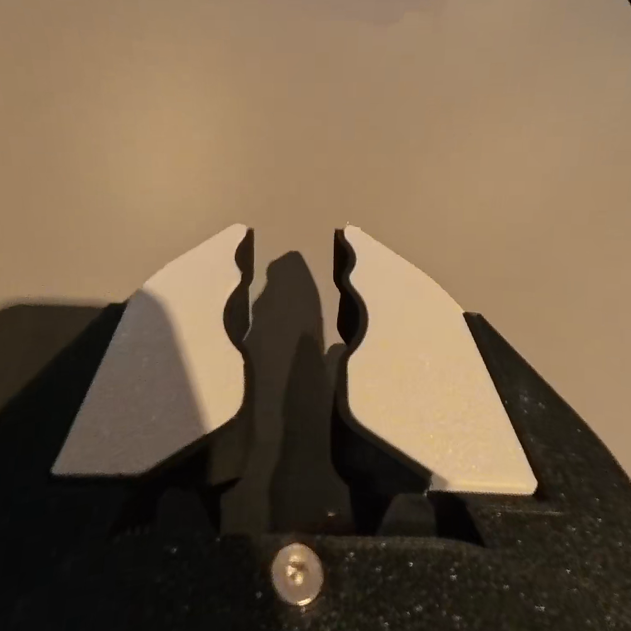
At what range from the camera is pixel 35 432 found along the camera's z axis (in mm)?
68

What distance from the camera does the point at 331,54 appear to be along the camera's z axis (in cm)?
21.6

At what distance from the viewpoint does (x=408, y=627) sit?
0.164 feet

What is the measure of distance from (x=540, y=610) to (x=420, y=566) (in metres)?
0.012

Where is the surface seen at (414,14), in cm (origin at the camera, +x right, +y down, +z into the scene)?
(5.9, -18.3, 25.1)

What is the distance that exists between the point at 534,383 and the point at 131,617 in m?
0.066

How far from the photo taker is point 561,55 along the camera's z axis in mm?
294

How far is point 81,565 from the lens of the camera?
0.052m

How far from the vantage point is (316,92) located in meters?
0.206

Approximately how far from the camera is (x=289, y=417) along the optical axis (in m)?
0.159

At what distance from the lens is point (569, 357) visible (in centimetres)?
21.4

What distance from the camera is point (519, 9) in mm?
295

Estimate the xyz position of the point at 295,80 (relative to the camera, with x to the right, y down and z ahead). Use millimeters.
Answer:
(-10, -115, 203)

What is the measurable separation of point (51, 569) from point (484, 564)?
0.162ft

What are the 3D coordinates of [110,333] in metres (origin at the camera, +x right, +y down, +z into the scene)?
(-0.039, 0.002, 0.084)
